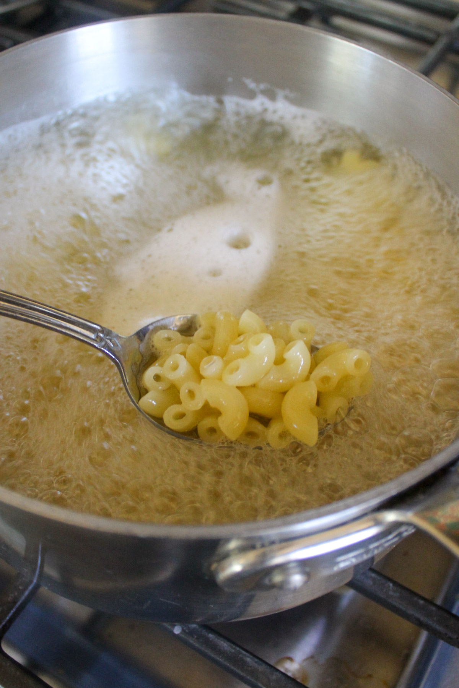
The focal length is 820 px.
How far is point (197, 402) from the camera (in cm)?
33.6
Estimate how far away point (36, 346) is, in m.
0.392
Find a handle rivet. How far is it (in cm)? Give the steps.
Pixel: (287, 576)
Opposite edges: (263, 581), (309, 574)
Apparent size = sqrt((309 - 263)^2 + (581 - 574)^2) = 47 px
True size ≈ 1.5 cm
Depth = focal length * true size / apparent size = 820 * 1.5 / 47 = 26.2 cm
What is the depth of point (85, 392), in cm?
37.6
